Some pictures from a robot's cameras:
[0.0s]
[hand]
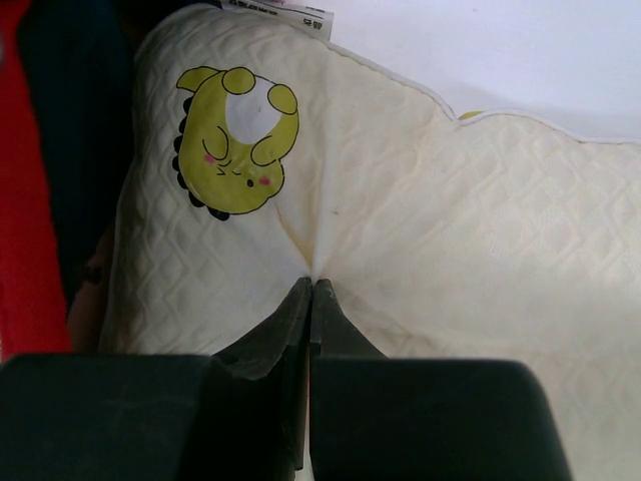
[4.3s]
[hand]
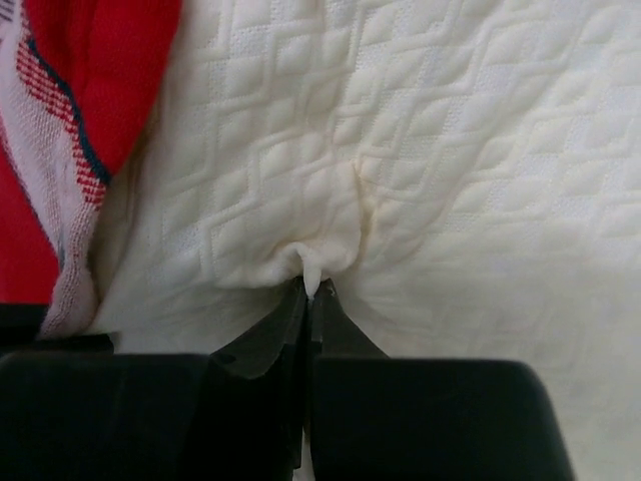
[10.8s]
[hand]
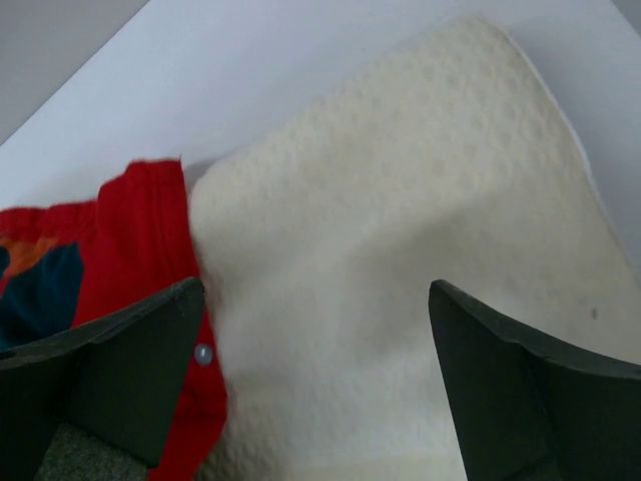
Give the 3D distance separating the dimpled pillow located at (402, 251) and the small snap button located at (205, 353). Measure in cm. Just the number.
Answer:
14.9
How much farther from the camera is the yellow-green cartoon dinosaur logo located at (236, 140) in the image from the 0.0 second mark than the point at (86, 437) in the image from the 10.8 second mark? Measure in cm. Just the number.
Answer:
6.8
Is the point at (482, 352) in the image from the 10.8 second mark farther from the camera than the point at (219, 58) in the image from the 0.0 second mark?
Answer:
No
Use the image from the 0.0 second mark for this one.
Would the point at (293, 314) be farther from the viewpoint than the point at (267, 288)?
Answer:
No
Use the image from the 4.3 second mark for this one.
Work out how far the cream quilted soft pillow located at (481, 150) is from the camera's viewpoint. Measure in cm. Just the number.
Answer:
12.1
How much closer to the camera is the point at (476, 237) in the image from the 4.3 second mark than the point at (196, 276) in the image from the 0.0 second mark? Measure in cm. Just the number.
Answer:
2.4
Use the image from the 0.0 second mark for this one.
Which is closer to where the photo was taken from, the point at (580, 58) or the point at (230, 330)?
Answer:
point at (230, 330)
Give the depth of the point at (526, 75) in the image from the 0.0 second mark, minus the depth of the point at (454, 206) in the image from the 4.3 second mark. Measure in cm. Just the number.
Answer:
14.4
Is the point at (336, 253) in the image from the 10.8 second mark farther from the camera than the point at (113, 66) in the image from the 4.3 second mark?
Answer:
Yes
